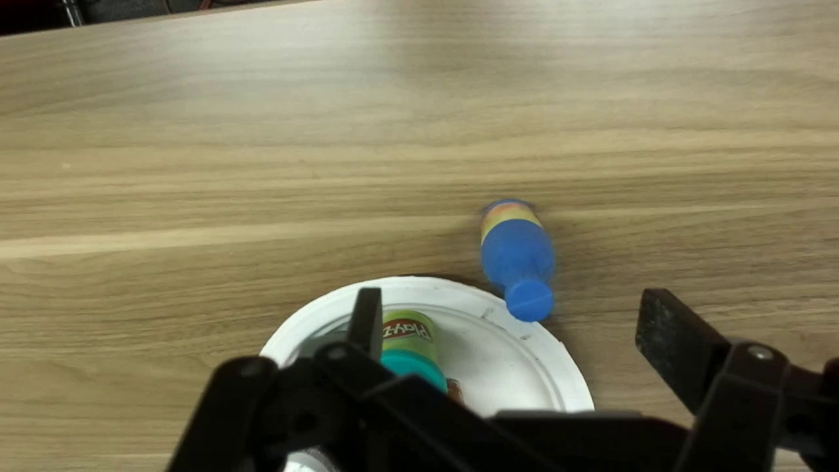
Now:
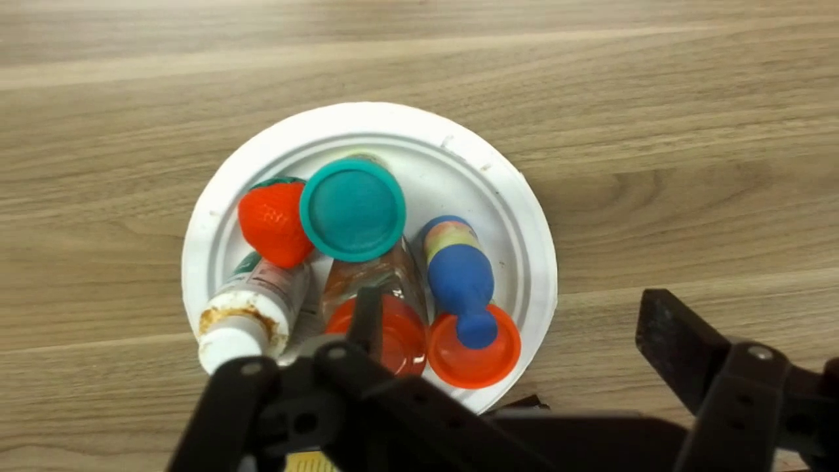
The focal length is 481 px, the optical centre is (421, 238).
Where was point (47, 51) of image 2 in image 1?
[148, 221]
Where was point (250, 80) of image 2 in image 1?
[312, 247]
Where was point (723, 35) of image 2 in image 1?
[781, 214]
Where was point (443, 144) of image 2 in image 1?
[483, 316]
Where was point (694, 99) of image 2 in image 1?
[749, 273]
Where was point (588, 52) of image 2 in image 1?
[633, 227]
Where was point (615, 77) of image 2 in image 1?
[661, 250]
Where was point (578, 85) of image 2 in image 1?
[622, 257]
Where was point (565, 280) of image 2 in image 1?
hidden
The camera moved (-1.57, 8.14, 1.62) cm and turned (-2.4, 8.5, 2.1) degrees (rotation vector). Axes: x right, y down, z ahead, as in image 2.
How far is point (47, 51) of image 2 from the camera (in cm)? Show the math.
In image 1: (148, 221)
Lens distortion: small
Without the rotation = (148, 221) rotated by (2.4, -8.5, -2.1) degrees = (43, 210)
Shift in y = 210 - 51 = 159 px
Pixels from centre = 210 - 238 = -28 px
Depth = (focal length * move down - pixels from centre * move ahead) / shift = (481 * 8.14 - (-28) * 1.62) / 159 = (3915.34 - (-45.36)) / 159 = 3960.7 / 159 = 24.9 cm
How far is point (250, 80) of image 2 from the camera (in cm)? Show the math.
In image 1: (312, 247)
Lens distortion: small
Without the rotation = (312, 247) rotated by (2.4, -8.5, -2.1) degrees = (234, 232)
Shift in y = 232 - 80 = 152 px
Pixels from centre = 232 - 238 = -6 px
Depth = (focal length * move down - pixels from centre * move ahead) / shift = (481 * 8.14 - (-6) * 1.62) / 152 = (3915.34 - (-9.72)) / 152 = 3925.06 / 152 = 25.8 cm
